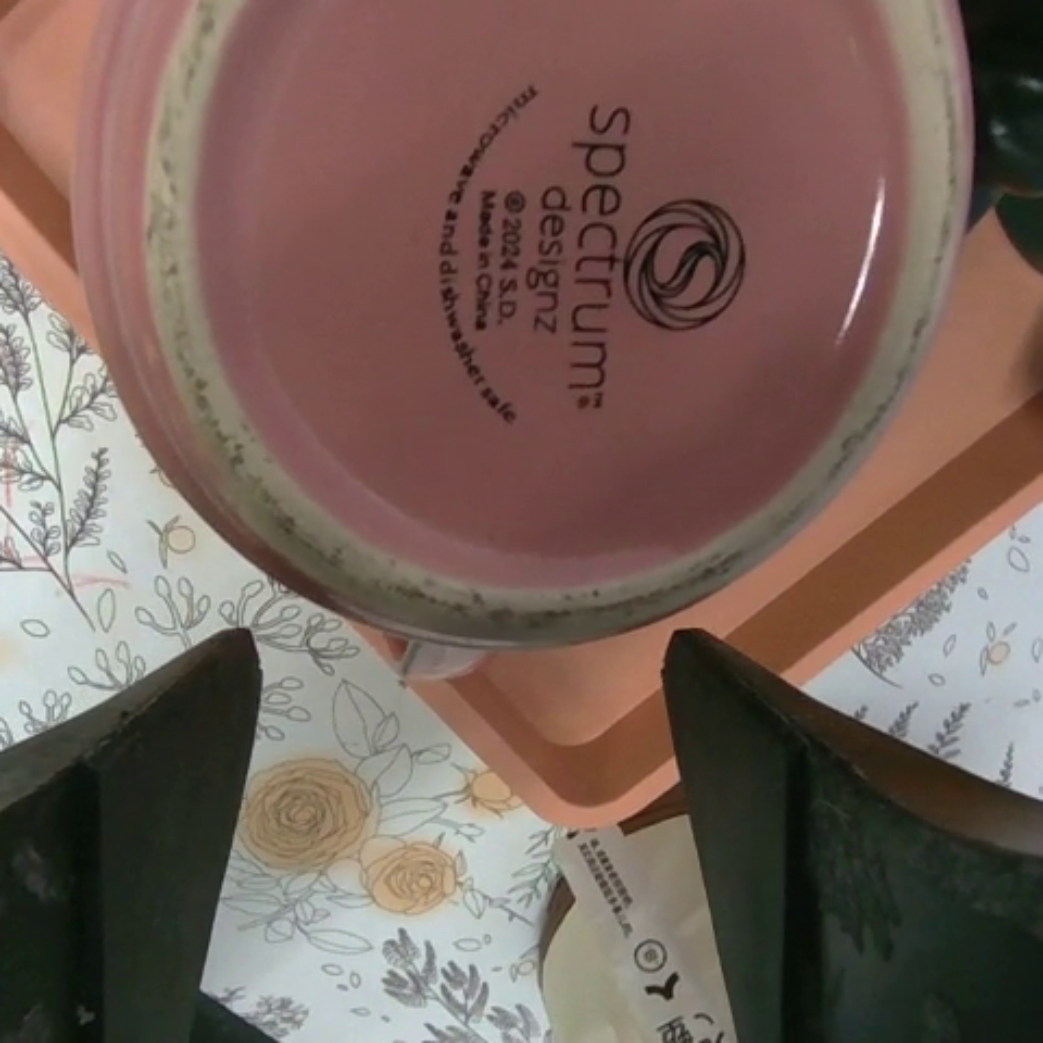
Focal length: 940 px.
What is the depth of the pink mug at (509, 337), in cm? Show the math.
True span ≈ 7.7 cm
Edge pixels: (101, 337), (926, 337)
Span in the image = 926 - 101 = 825 px
Depth = focal length * true span / span in the image = 940 * 7.7 / 825 = 8.8 cm
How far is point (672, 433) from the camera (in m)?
0.093
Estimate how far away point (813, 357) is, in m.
0.092
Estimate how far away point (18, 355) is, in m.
0.200
